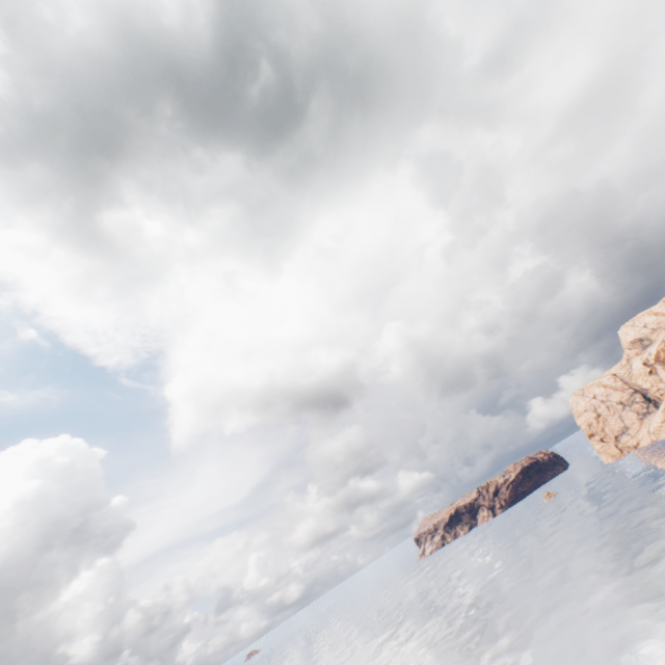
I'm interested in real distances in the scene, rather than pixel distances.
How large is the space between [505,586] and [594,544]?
22227mm

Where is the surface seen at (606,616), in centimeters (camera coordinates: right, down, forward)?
(3744, 3886, 4547)

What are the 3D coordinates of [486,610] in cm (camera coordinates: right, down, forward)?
(3298, 5940, 7106)

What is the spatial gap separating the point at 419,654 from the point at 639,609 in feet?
159

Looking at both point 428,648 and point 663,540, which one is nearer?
point 663,540

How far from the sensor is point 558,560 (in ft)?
239

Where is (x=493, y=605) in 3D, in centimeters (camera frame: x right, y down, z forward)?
(3458, 5875, 7162)

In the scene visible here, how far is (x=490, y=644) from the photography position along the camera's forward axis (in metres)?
56.8

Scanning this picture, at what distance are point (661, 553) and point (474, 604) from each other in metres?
44.0

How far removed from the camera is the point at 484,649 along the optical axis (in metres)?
56.4

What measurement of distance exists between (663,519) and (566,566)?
778 inches

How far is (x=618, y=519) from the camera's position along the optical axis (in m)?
74.1

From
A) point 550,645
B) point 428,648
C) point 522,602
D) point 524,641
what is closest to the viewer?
point 550,645

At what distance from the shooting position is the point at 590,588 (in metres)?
54.3

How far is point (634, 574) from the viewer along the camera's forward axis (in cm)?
5075

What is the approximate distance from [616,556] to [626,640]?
25.6m

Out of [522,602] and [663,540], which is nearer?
[663,540]

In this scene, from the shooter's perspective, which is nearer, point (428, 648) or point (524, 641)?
point (524, 641)

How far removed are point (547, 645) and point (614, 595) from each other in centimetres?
1244

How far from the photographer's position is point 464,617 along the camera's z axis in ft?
244

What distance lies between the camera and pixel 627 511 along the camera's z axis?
246 feet

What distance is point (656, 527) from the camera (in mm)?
60188

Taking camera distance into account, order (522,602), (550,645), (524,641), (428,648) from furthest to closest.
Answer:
(428,648)
(522,602)
(524,641)
(550,645)
